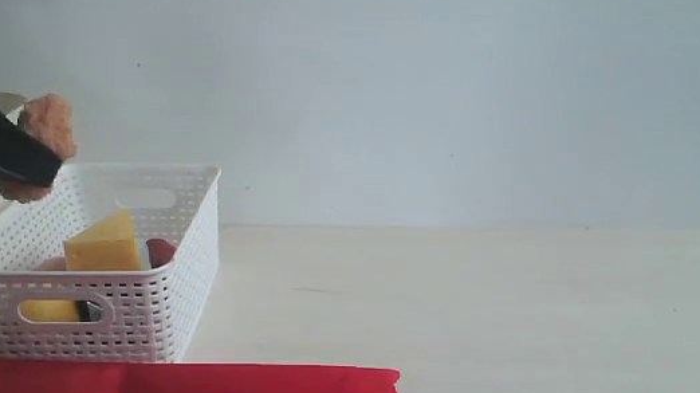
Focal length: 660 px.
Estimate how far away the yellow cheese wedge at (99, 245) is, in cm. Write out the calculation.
Real size ~ 4.9 cm
Edge pixels: (64, 252), (135, 239)
Size in the image = sqrt((135 - 64)**2 + (252 - 239)**2) = 72 px
Distance = focal length * real size / size in the image = 660 * 4.9 / 72 = 44.9 cm
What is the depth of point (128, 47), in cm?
61.8
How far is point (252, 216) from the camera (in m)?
0.71
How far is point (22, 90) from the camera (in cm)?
64.1
